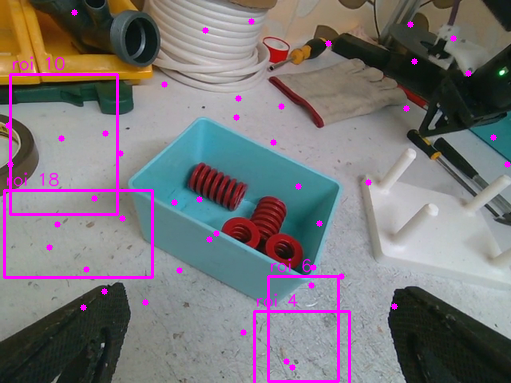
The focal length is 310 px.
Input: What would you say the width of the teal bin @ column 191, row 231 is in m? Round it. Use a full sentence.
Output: The teal bin @ column 191, row 231 is roughly 0.14 metres across.
